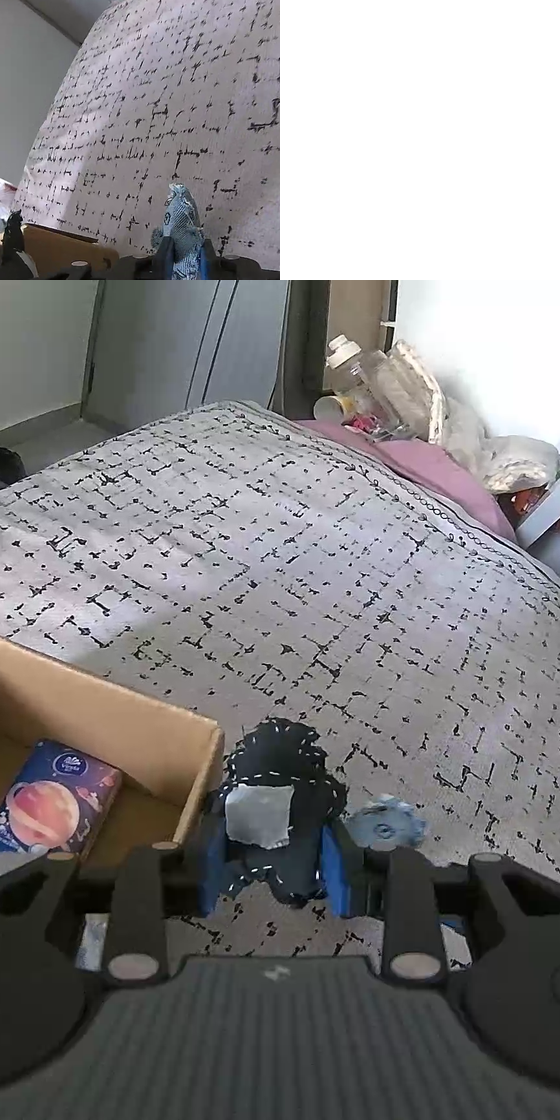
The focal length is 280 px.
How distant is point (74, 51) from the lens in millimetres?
1684

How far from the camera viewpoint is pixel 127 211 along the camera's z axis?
0.261 metres

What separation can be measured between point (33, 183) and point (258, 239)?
1.327ft

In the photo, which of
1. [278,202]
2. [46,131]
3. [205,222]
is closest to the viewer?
[278,202]

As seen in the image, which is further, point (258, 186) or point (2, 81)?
point (2, 81)

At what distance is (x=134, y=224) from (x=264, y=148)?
0.431 ft

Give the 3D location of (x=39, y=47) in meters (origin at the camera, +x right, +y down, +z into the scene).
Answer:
(-0.601, -0.549, 1.520)

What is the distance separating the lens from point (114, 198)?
0.288 meters

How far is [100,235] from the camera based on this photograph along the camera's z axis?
27.7 centimetres

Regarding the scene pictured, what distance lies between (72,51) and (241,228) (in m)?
1.702

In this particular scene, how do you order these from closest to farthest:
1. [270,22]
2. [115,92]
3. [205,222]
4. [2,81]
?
[205,222], [270,22], [115,92], [2,81]

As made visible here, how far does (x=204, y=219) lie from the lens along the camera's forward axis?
19.3 cm

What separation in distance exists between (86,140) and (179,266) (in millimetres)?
297

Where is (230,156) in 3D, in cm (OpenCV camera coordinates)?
(6.7, 1.2, 20.2)

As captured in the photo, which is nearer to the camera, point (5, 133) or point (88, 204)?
point (88, 204)

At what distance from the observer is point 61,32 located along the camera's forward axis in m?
1.614

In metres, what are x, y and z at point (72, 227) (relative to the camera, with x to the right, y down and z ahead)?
(-0.086, 0.105, 0.328)

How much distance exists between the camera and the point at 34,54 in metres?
1.498

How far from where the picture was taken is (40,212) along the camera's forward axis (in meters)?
0.412

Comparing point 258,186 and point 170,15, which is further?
point 170,15

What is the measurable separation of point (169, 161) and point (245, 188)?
0.271 feet

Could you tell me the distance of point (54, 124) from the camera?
1.686 ft

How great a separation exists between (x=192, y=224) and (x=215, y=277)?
0.041 m
